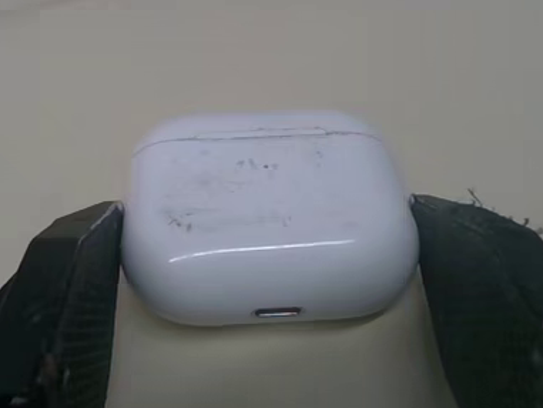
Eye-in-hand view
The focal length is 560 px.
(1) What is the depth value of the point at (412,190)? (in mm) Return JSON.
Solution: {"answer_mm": 112}
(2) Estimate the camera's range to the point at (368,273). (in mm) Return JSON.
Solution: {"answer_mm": 91}
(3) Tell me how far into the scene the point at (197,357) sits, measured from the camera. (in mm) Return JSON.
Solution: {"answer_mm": 96}
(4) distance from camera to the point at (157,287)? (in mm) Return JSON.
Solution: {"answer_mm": 89}
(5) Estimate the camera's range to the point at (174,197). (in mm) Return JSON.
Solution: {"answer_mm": 96}
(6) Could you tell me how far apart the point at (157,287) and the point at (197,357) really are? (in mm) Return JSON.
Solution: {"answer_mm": 15}
